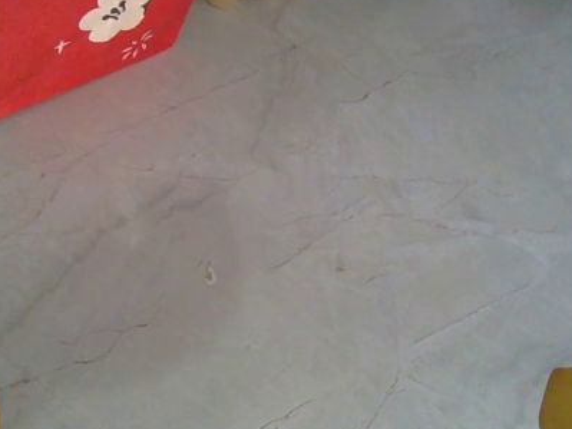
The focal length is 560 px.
Tell me how far into the scene the spot at <564, 304> sits, measured from the camera. [inches]
~14 inches
distance camera the spot at <440, 273>
[inches]
~13 inches
How far does the camera sit from the spot at <68, 180>? [inches]
~10 inches
Camera distance of the spot at <544, 204>? [inches]
~15 inches
The spot at <466, 137> or the spot at <466, 299>: which one is farther away from the camera?
The spot at <466, 137>
